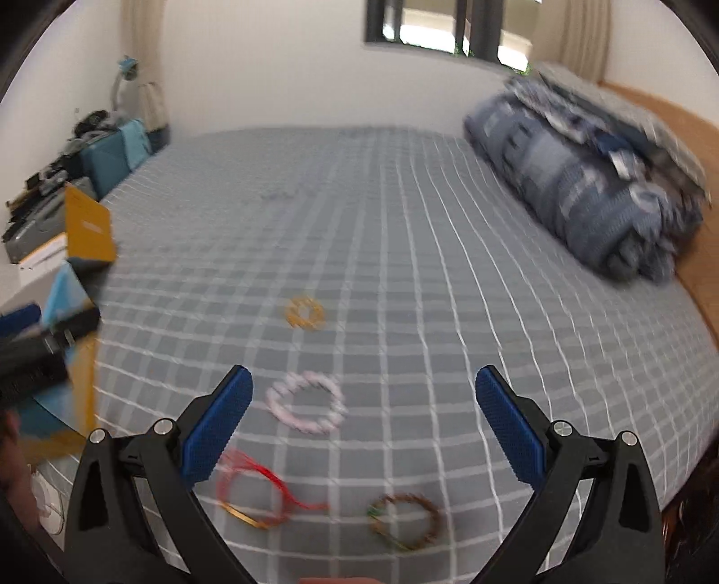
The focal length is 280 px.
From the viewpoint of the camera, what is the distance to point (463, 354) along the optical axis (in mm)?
310

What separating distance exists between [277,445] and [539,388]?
0.296 metres

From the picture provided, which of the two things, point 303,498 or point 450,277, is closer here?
point 303,498

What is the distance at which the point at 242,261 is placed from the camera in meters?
0.421

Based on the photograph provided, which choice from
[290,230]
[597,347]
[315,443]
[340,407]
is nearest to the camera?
[315,443]

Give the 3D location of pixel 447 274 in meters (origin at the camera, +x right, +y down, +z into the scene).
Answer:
(0.126, -0.031, 0.424)

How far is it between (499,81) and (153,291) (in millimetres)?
1355

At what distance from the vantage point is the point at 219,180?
27.84 inches

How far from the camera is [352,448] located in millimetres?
225

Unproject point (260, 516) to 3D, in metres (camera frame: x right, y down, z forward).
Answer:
(-0.091, 0.188, 0.164)

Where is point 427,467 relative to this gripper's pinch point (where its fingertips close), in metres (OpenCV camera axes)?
(0.053, 0.122, 0.084)

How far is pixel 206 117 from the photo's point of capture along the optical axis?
92.7 centimetres

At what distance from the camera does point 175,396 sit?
0.775 ft

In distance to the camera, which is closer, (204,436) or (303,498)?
(204,436)

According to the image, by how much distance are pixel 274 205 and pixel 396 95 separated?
768 mm

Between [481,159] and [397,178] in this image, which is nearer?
[397,178]

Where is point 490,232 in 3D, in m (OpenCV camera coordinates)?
(0.268, -0.135, 0.554)

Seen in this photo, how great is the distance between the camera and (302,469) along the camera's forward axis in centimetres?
20.5

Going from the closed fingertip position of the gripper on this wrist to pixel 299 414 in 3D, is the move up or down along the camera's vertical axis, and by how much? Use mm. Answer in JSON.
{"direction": "down", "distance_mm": 81}

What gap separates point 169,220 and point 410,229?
569 mm

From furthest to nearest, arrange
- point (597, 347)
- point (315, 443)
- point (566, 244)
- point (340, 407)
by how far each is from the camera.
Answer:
point (566, 244)
point (597, 347)
point (340, 407)
point (315, 443)

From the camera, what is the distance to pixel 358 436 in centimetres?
23.4

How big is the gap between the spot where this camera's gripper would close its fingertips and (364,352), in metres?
0.179

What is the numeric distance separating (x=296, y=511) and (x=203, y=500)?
0.087 m

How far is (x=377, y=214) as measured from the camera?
575 mm

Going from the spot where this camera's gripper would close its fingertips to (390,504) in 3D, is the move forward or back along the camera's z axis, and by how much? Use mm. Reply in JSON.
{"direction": "forward", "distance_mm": 56}

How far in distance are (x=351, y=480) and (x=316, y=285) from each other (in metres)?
0.260
